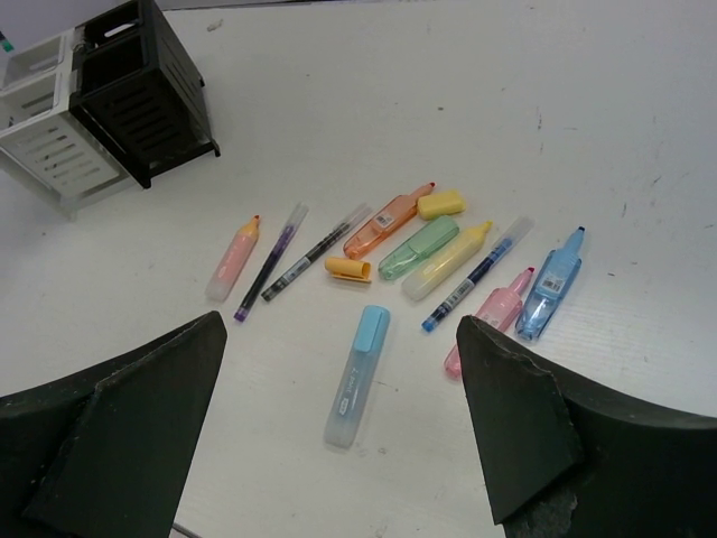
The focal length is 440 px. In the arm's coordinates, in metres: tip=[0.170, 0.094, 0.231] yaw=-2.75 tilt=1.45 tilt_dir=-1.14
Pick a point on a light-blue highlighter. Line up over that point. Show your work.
Light-blue highlighter: at (356, 376)
Going straight down, the gripper lands at: (423, 449)
Error right in the picture ≈ -0.049 m
Error up in the picture ≈ 0.056 m
Picture right, in the arm's axes = (cos(yaw), sin(yaw)) = (cos(-2.75), sin(-2.75)) = (-0.924, -0.382)
Picture up, in the arm's axes = (-sin(yaw), cos(yaw)) = (0.382, -0.924)
Move = error right × picture right + error up × picture up = -0.049 × (-0.924, -0.382) + 0.056 × (0.382, -0.924) = (0.067, -0.033) m
New position = tip + move = (0.170, 0.094) + (0.067, -0.033) = (0.237, 0.061) m
Length of the move = √(0.067² + (-0.033)²) = 0.075 m
Already lined up (within 0.02 m)? 0.075 ≥ 0.02, so no
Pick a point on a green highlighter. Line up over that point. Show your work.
Green highlighter: at (417, 248)
Going straight down, the gripper lands at: (423, 449)
Error right in the picture ≈ 0.007 m
Error up in the picture ≈ 0.172 m
Picture right, in the arm's axes = (cos(yaw), sin(yaw)) = (cos(-2.75), sin(-2.75)) = (-0.924, -0.382)
Picture up, in the arm's axes = (-sin(yaw), cos(yaw)) = (0.382, -0.924)
Move = error right × picture right + error up × picture up = 0.007 × (-0.924, -0.382) + 0.172 × (0.382, -0.924) = (0.059, -0.162) m
New position = tip + move = (0.170, 0.094) + (0.059, -0.162) = (0.229, -0.068) m
Length of the move = √(0.059² + (-0.162)²) = 0.172 m
Already lined up (within 0.02 m)? 0.172 ≥ 0.02, so no
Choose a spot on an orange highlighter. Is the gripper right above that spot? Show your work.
Orange highlighter: at (387, 224)
Going straight down, the gripper lands at: (423, 449)
Error right in the picture ≈ -0.020 m
Error up in the picture ≈ 0.203 m
Picture right, in the arm's axes = (cos(yaw), sin(yaw)) = (cos(-2.75), sin(-2.75)) = (-0.924, -0.382)
Picture up, in the arm's axes = (-sin(yaw), cos(yaw)) = (0.382, -0.924)
Move = error right × picture right + error up × picture up = -0.020 × (-0.924, -0.382) + 0.203 × (0.382, -0.924) = (0.096, -0.180) m
New position = tip + move = (0.170, 0.094) + (0.096, -0.180) = (0.266, -0.086) m
Length of the move = √(0.096² + (-0.180)²) = 0.204 m
Lined up (within 0.02 m)? 0.204 ≥ 0.02, so no
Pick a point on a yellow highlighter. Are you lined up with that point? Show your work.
Yellow highlighter: at (447, 261)
Going straight down, the gripper lands at: (423, 449)
Error right in the picture ≈ 0.033 m
Error up in the picture ≈ 0.154 m
Picture right, in the arm's axes = (cos(yaw), sin(yaw)) = (cos(-2.75), sin(-2.75)) = (-0.924, -0.382)
Picture up, in the arm's axes = (-sin(yaw), cos(yaw)) = (0.382, -0.924)
Move = error right × picture right + error up × picture up = 0.033 × (-0.924, -0.382) + 0.154 × (0.382, -0.924) = (0.028, -0.155) m
New position = tip + move = (0.170, 0.094) + (0.028, -0.155) = (0.198, -0.061) m
Length of the move = √(0.028² + (-0.155)²) = 0.158 m
Lined up (within 0.02 m)? 0.158 ≥ 0.02, so no
